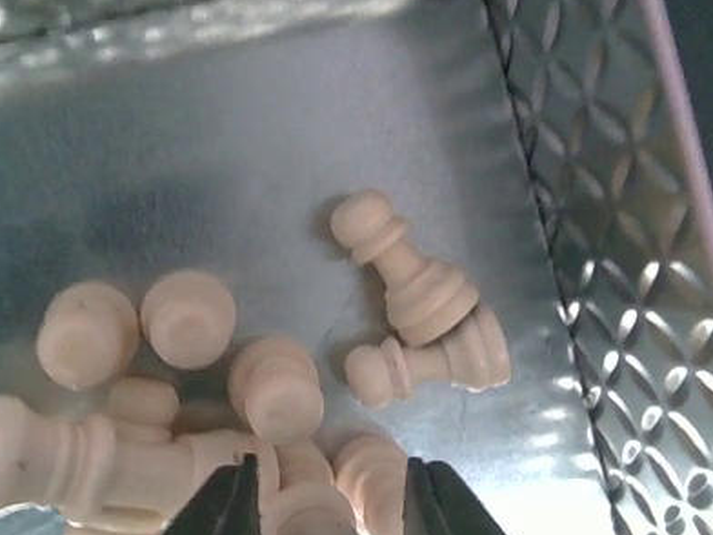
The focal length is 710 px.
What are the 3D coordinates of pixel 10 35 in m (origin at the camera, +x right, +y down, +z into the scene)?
(-0.058, -0.039, 0.114)

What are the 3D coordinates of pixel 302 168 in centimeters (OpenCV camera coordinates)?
(-1.0, -1.8, 13.2)

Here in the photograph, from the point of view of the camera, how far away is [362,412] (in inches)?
5.38

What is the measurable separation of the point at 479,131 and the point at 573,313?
0.041m

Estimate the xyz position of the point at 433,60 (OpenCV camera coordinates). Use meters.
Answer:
(0.015, -0.040, 0.138)

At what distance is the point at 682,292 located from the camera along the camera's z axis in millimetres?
110

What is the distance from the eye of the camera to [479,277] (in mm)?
142

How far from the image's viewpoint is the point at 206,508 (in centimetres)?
7.6

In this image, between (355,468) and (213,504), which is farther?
(355,468)

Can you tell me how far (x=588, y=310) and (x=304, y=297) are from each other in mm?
54

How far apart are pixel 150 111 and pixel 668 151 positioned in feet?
0.278

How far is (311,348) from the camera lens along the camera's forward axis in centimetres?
13.4

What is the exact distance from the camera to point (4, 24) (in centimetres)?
10.9

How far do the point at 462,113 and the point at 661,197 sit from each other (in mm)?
44

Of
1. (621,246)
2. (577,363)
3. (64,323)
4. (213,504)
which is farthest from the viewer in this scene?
(577,363)

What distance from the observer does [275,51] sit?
0.130 meters

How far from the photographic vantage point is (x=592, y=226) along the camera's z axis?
12.8 centimetres

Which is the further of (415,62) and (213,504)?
(415,62)

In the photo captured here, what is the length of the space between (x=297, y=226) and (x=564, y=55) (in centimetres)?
5.5

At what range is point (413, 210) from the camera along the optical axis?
0.138m

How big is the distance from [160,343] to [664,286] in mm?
78

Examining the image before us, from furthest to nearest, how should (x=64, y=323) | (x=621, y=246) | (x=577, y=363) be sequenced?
(x=577, y=363) → (x=621, y=246) → (x=64, y=323)

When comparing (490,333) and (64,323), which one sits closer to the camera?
(64,323)
